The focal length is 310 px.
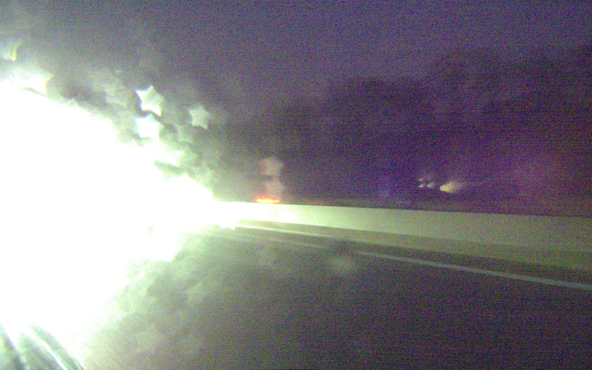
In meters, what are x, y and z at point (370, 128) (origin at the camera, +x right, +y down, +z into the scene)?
(11.13, -7.54, 43.30)

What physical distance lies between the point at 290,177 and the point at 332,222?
3886 cm

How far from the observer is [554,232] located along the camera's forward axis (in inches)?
225

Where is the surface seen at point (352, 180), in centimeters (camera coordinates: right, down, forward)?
(839, -48, 4224)

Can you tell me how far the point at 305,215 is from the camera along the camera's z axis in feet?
31.9

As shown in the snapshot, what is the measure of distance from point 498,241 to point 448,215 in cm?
106

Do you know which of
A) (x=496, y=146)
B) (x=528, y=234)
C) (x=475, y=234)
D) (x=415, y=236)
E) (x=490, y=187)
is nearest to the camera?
(x=528, y=234)

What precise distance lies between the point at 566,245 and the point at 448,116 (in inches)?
1533

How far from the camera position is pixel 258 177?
55082mm

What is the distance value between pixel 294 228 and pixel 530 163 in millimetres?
30958

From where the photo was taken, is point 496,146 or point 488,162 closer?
point 488,162

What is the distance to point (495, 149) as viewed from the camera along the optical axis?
3115 centimetres

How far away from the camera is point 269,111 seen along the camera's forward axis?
162 centimetres

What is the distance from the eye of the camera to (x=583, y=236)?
5.46 meters

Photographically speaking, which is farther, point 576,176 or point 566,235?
point 576,176

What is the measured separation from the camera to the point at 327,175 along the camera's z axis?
47.6 m

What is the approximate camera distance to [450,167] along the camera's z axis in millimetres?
33056

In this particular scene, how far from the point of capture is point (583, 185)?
2489 cm

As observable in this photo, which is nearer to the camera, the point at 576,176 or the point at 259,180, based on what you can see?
the point at 576,176

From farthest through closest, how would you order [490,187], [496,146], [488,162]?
[496,146]
[488,162]
[490,187]

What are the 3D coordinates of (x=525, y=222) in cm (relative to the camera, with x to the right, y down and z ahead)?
(458, 73, 601)

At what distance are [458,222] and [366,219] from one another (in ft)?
7.34

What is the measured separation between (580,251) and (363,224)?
4.31 metres
